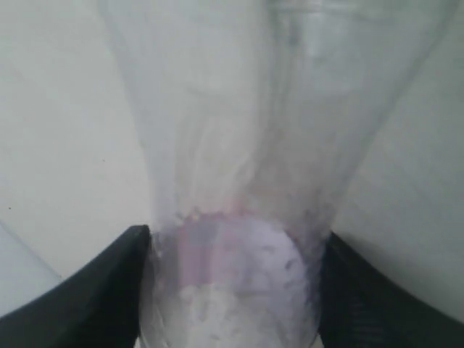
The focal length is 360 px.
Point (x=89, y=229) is 0.0 inches above the work surface.
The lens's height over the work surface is 4.0 inches.
